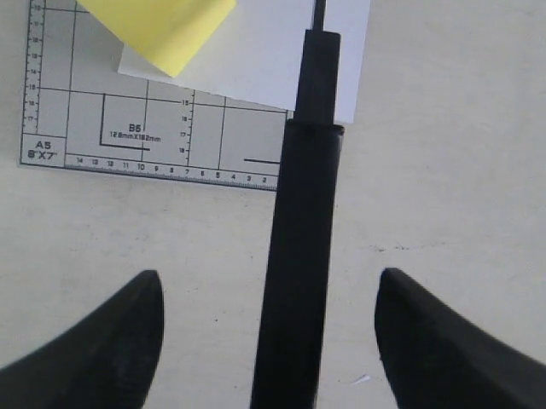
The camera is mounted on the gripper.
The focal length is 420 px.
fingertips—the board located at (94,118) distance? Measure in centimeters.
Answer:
Roughly 20.2 cm.
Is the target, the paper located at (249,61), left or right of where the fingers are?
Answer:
Left, I think.
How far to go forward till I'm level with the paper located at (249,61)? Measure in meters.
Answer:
Something like 0.169 m.
